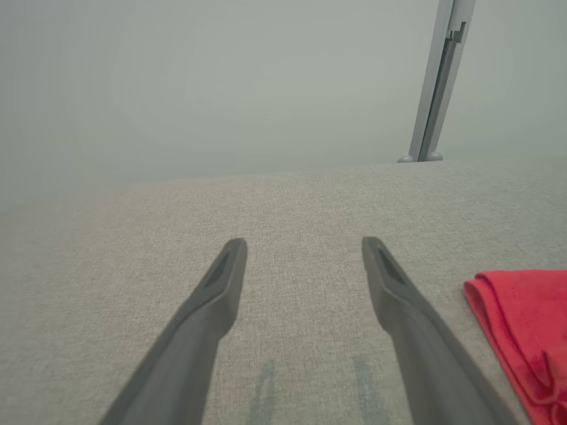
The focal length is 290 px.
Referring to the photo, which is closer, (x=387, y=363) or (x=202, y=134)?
(x=387, y=363)

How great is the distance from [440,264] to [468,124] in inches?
22.64

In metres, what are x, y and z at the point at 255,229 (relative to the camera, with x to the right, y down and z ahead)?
(-0.023, 0.015, 0.249)

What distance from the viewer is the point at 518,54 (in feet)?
1.771

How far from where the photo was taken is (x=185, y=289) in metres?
0.199

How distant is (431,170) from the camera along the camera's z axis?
1.080ft

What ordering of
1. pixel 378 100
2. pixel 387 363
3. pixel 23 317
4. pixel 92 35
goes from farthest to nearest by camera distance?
pixel 378 100 → pixel 92 35 → pixel 23 317 → pixel 387 363

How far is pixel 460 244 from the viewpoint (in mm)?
209

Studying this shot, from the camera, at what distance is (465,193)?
0.272m

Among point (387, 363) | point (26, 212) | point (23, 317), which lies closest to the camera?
point (387, 363)

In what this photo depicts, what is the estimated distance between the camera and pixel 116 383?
15.1 centimetres

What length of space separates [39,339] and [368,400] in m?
0.197

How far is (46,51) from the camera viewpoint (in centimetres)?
48.9

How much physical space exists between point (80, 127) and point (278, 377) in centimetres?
60.7

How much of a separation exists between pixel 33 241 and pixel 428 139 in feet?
2.284

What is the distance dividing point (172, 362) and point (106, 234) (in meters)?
0.246

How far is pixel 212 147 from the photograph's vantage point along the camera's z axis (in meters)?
0.602

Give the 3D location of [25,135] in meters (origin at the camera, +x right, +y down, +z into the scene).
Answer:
(-0.474, -0.142, 0.556)

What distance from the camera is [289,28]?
1.648 ft

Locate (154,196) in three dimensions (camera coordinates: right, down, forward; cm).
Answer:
(-13.7, -1.7, 32.0)

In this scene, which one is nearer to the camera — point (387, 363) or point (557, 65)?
point (387, 363)

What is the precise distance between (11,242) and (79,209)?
0.063 m
